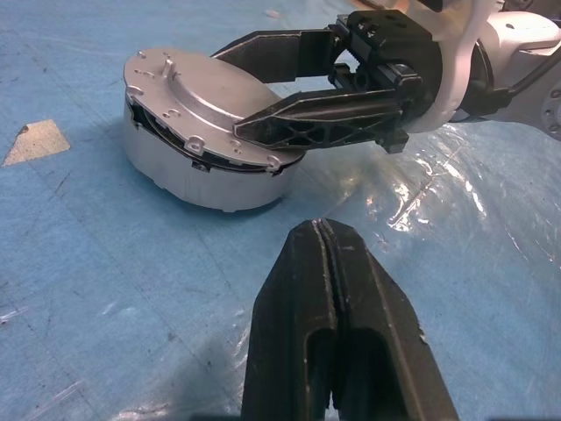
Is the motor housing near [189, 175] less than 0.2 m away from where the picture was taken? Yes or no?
yes

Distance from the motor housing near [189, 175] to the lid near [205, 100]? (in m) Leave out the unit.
0.033

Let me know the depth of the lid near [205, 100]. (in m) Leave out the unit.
0.146

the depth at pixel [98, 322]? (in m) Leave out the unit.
0.120

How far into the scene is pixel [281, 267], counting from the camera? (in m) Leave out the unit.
0.074

